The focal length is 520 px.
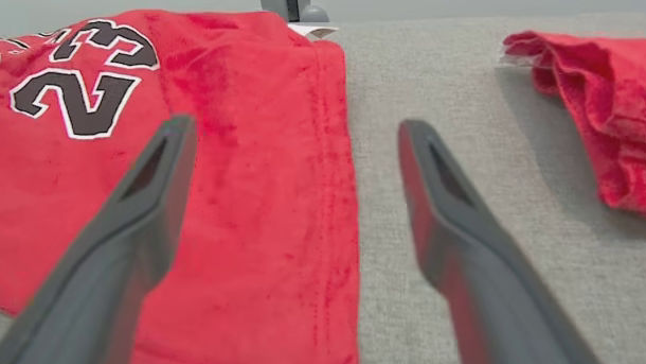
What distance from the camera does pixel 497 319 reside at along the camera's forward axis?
72 millimetres

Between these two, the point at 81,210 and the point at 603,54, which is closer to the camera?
the point at 603,54

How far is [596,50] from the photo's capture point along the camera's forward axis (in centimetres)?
20.6

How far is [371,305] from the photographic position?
0.205m

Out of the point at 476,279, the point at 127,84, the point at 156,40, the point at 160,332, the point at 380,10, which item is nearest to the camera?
the point at 476,279

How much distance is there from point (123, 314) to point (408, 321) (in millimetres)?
144

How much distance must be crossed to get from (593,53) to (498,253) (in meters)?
0.166

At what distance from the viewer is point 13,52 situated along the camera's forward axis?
312mm

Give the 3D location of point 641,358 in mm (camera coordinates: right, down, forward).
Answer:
(107, 59, 185)

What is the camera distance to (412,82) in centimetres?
31.8

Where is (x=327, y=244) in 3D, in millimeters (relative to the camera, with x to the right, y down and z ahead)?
(2, 25, 218)

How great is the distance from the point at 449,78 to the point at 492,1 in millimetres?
408

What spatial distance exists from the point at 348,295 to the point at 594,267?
0.096 metres

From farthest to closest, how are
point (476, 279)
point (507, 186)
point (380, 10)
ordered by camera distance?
point (380, 10), point (507, 186), point (476, 279)

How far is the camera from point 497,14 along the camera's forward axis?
26.34 inches

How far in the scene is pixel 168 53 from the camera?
0.315m

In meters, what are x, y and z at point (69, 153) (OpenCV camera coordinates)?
(-0.134, -0.015, 0.267)

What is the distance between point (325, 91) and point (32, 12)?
66.5 cm

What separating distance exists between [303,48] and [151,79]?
91 millimetres

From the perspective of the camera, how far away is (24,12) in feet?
2.406

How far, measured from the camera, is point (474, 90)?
0.305 meters

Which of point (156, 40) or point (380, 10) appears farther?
point (380, 10)

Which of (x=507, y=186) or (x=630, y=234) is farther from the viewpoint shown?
(x=507, y=186)
